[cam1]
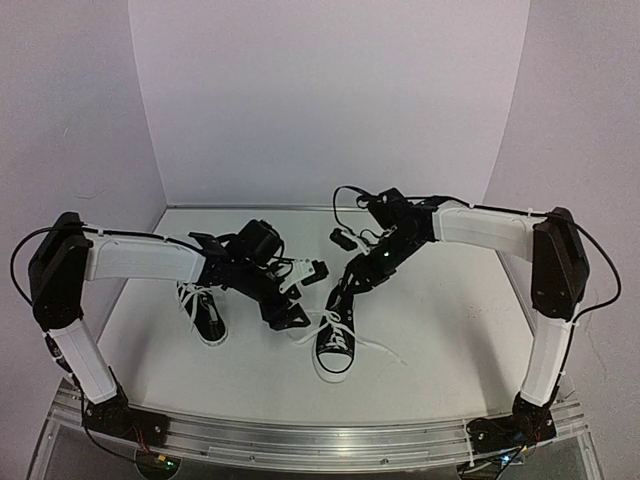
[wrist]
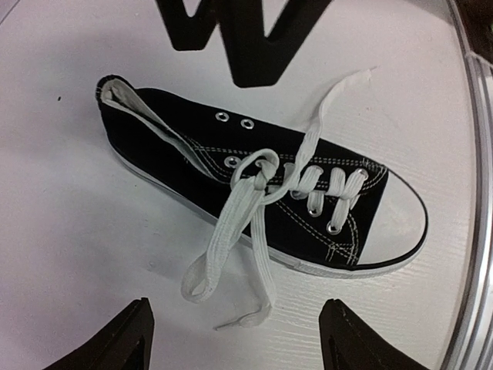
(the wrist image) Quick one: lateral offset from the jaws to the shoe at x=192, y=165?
0.028 m left
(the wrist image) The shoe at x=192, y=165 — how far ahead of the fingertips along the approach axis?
about 0.077 m
